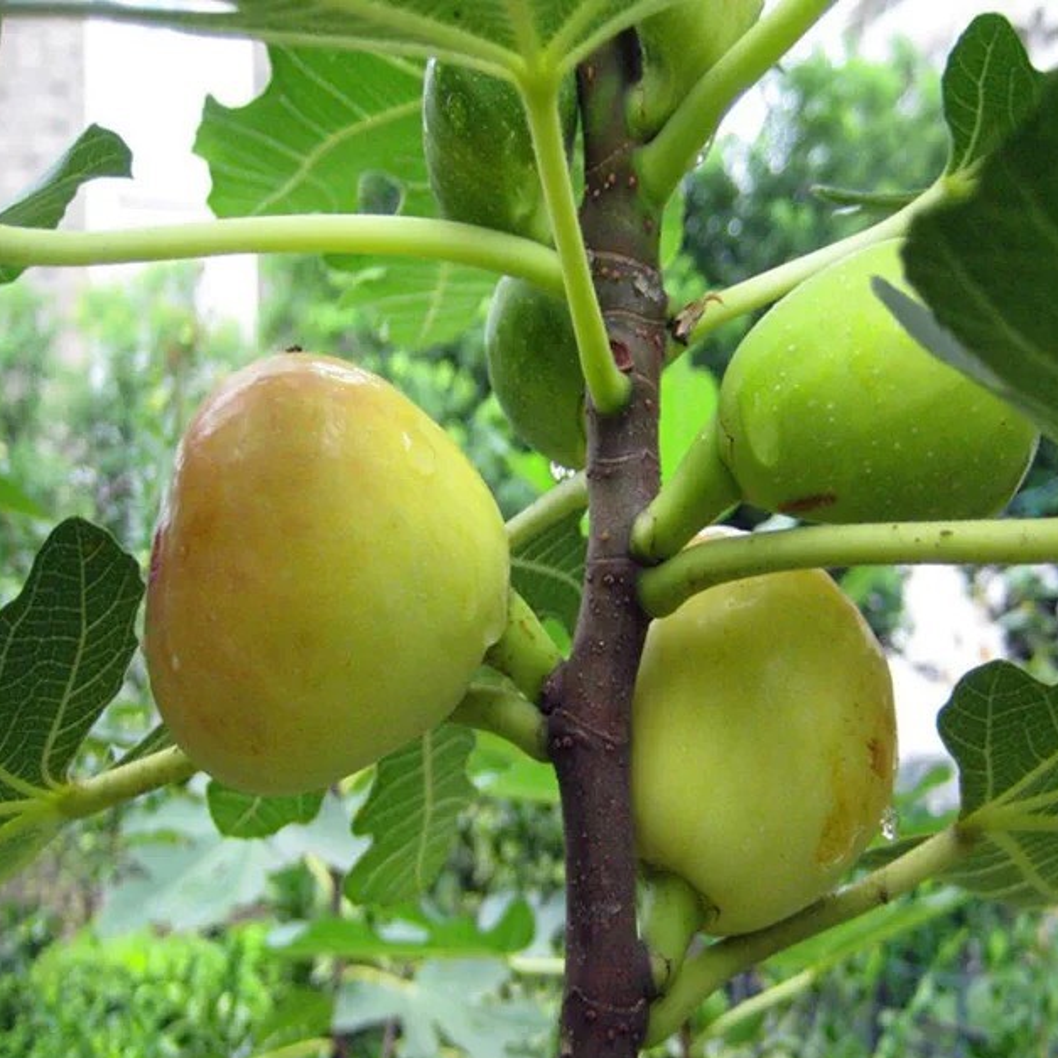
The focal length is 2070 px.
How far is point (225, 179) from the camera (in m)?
0.384
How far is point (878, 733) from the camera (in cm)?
29.4
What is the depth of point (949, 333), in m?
0.214
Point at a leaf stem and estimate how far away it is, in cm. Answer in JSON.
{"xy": [257, 240], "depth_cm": 28.2}
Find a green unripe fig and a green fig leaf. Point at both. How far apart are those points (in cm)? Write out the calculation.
Green unripe fig: at (318, 576), depth ≈ 25.9 cm
Green fig leaf: at (318, 137), depth ≈ 38.2 cm
Offset in the image plane ≈ 8.8 cm
Depth offset = 38.2 − 25.9 = 12.3 cm
Straight-line distance = √(offset in the image plane² + depth offset²) = √(8.8² + 12.3²) = 15.1 cm
